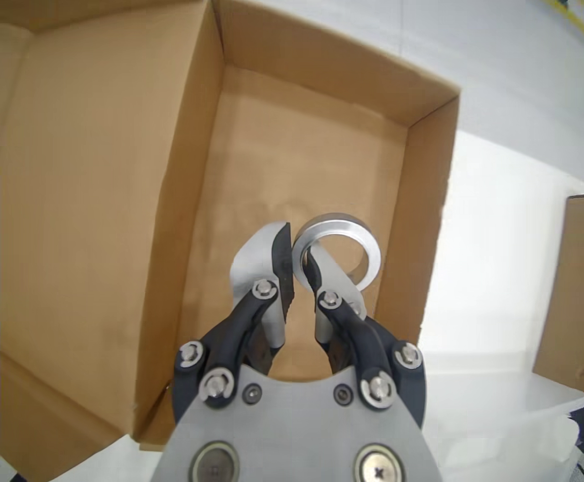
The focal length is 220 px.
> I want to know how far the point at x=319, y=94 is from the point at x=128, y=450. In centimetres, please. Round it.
Around 42 centimetres.
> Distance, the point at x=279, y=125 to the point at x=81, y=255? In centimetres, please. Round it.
Around 20 centimetres.
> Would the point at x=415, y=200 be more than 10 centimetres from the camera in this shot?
Yep.
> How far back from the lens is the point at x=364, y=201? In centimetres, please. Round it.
Around 24 centimetres.
